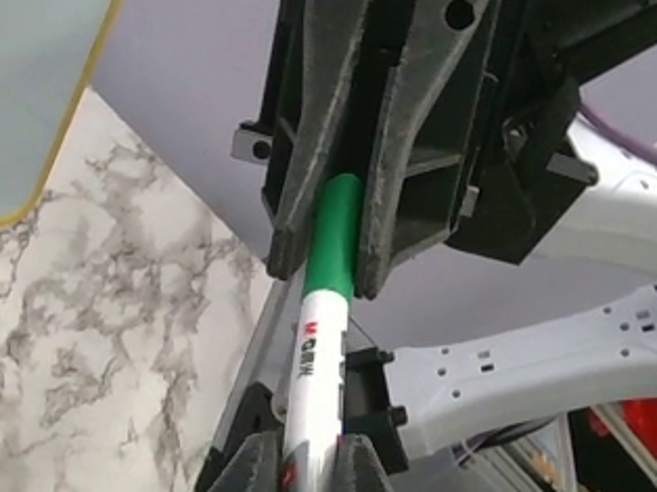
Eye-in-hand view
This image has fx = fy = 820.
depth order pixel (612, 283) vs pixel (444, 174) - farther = pixel (612, 283)
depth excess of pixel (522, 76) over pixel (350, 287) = 15.2 cm
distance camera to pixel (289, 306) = 81.1 cm
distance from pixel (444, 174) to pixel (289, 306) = 57.8 cm
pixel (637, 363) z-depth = 50.2 cm
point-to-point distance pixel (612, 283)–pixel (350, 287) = 71.4 cm
